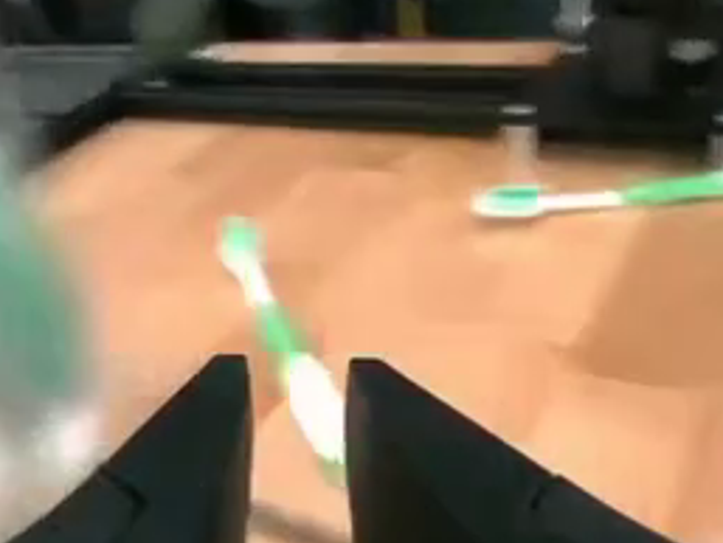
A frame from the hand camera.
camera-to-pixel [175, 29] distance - 3.472 meters
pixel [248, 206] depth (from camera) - 0.518 meters
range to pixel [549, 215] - 0.470 meters
